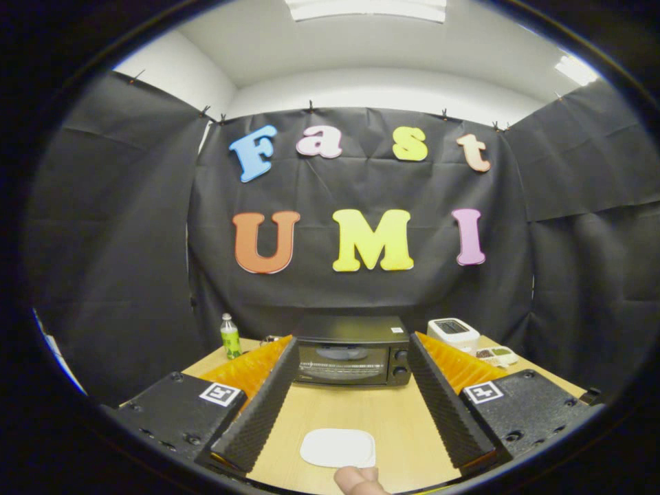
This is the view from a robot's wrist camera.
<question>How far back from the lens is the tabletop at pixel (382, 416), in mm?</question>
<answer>371 millimeters.</answer>
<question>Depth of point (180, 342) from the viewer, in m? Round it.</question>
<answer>Somewhere near 0.80 meters.</answer>
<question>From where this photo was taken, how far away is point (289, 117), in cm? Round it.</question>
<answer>Estimated at 111 centimeters.</answer>
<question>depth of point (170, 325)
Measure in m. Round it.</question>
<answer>It's 0.77 meters away.</answer>
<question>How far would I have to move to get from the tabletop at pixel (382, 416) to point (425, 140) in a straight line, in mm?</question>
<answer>1390 millimeters or so.</answer>
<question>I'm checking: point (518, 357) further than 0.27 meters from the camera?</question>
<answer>yes</answer>
